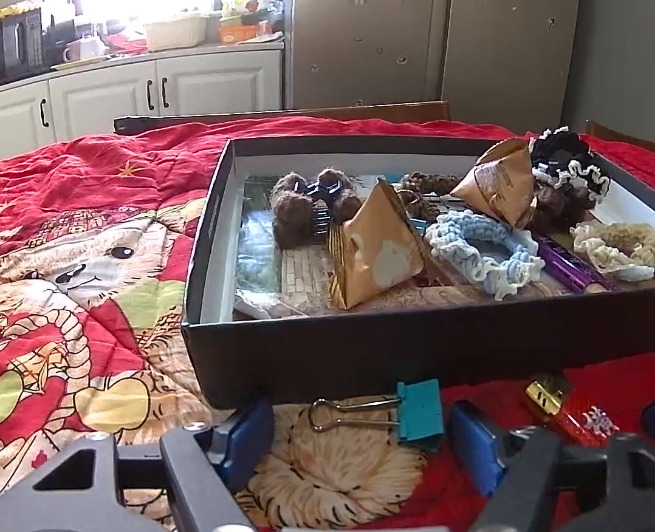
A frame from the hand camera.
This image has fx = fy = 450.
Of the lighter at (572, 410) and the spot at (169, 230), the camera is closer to the lighter at (572, 410).
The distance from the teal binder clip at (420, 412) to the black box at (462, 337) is 0.031 metres.
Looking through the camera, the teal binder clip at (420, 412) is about 0.154 metres away.
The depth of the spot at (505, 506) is 0.064 metres.
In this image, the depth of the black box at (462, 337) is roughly 0.159 metres.
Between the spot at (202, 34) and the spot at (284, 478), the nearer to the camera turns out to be the spot at (284, 478).
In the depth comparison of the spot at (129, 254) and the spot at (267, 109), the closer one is the spot at (129, 254).
